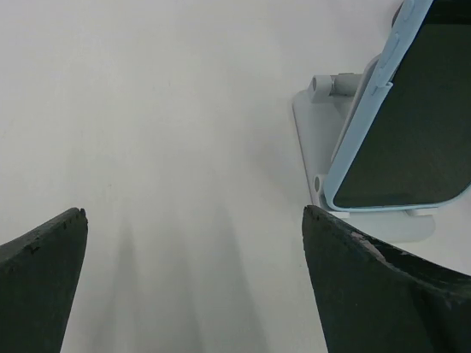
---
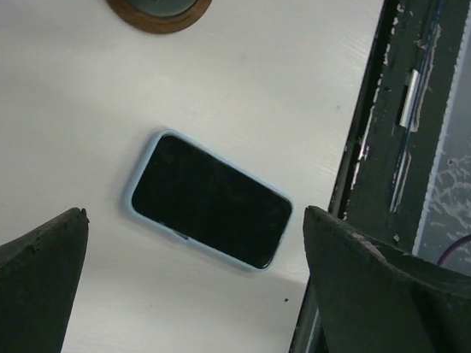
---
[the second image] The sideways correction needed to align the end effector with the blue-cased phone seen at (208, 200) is 0.4 inches to the right.
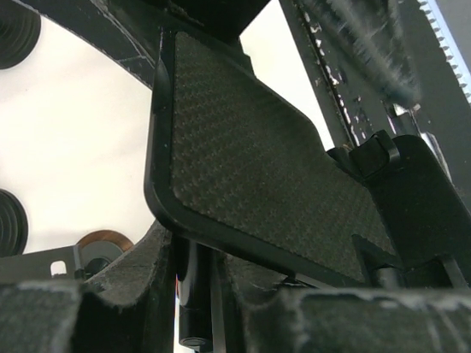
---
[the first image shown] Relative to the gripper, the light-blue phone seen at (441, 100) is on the right.
